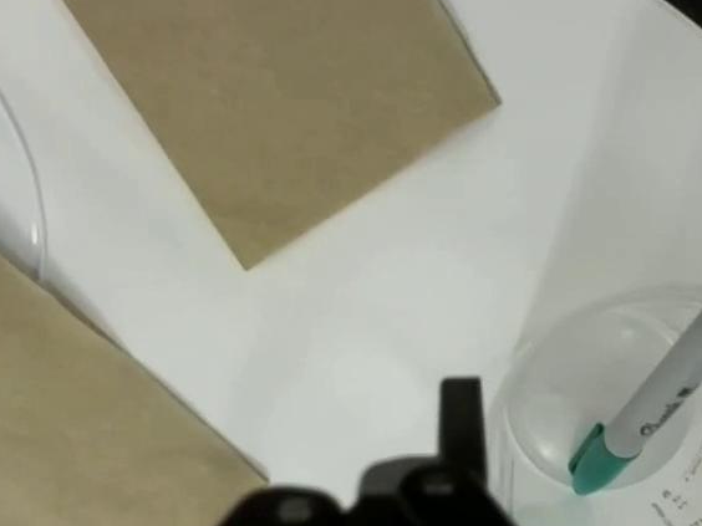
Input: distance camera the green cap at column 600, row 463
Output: The depth is 27.2cm.
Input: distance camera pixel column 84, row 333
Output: The depth is 31.6cm.
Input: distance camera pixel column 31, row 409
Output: The depth is 31.9cm.
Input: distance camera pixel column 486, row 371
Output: The depth is 31.0cm.
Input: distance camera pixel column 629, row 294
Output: The depth is 30.4cm.
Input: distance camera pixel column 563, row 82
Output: The depth is 30.3cm.
